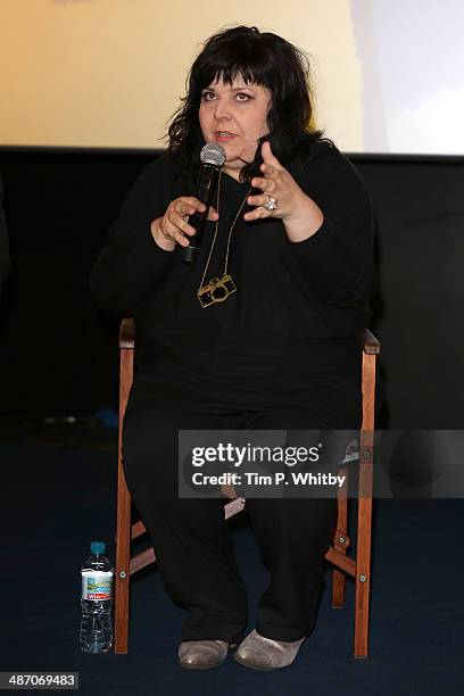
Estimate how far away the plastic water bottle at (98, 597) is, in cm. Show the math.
Edge pixels: (97, 541), (95, 654)
True span ≈ 24.0 cm
Span in the image = √((97 - 95)² + (654 - 541)²) = 113 px
Focal length ≈ 2360 px
Depth = focal length × true span / span in the image = 2360 × 24.0 / 113 = 501.2 cm
